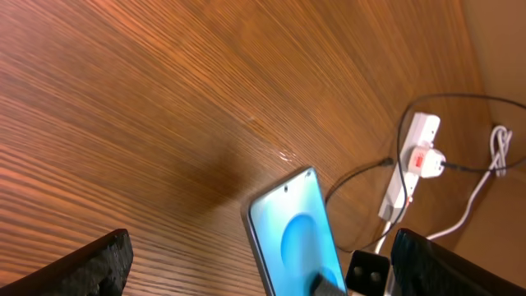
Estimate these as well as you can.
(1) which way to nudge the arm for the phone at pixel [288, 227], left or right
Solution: right
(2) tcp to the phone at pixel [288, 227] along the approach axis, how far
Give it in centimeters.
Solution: 6.3 centimeters
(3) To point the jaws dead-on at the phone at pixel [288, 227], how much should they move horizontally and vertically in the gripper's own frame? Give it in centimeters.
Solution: 1.7 centimeters right, then 5.0 centimeters down
